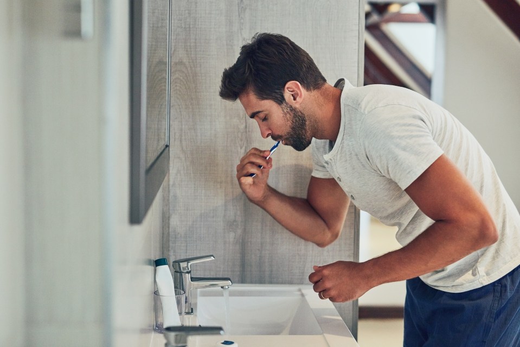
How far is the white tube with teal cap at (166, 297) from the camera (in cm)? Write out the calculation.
Opposite edges: (160, 258), (172, 326)
Physical span ≈ 13.6 cm
Span in pixels = √((172 - 160)² + (326 - 258)²) = 69 px
Focal length ≈ 540 px
Distance = focal length · physical span / span in pixels = 540 · 13.6 / 69 = 106.4 cm
